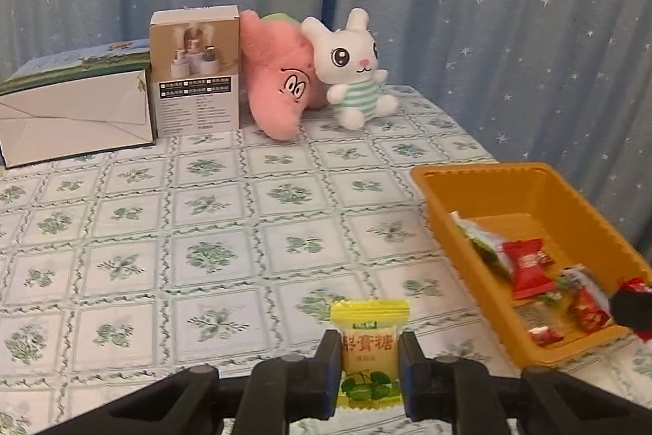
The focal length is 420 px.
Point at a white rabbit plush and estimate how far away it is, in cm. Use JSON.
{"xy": [344, 54], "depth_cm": 58.7}
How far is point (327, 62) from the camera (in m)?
0.59
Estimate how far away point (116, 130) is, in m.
0.52
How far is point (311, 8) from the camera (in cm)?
71.5
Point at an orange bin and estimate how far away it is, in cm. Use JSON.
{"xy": [513, 199], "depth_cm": 53.0}
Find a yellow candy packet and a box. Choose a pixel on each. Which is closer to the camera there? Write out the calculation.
Yellow candy packet: at (369, 326), depth ≈ 15.4 cm
Box: at (194, 44), depth ≈ 51.0 cm
Compare the depths: 15.4 < 51.0
Closer to the camera: yellow candy packet
